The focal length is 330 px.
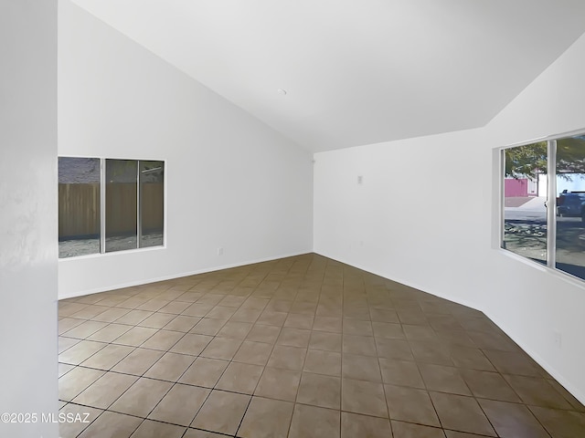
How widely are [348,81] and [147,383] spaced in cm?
358

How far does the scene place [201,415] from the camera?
2129 mm

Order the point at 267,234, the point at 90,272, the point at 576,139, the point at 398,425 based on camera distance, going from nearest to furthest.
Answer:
1. the point at 398,425
2. the point at 576,139
3. the point at 90,272
4. the point at 267,234

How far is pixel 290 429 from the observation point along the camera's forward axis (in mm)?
2012

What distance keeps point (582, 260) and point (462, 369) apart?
123 cm

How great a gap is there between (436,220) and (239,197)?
10.8ft

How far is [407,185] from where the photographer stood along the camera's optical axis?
4.86 meters

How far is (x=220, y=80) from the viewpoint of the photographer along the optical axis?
16.4 ft

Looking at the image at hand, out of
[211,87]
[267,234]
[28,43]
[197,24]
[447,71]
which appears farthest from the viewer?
[267,234]

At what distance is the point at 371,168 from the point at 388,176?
44 centimetres

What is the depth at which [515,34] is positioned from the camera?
2.37 metres

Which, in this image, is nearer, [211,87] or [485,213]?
[485,213]

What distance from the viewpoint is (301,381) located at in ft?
8.20

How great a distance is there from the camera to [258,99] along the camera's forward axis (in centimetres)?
521

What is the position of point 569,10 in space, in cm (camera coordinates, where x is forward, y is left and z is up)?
(206, -175, 131)

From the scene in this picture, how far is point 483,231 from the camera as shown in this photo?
3.79 meters

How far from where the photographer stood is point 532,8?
2.12 metres

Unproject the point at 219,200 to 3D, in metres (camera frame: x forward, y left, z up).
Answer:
(5.66, 1.26, 0.32)

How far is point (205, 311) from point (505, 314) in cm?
331

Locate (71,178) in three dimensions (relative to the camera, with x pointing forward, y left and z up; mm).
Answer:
(4379, 2958, 545)

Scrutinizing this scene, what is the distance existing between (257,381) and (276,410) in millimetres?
350

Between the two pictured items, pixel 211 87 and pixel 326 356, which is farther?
pixel 211 87

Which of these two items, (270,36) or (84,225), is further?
(84,225)
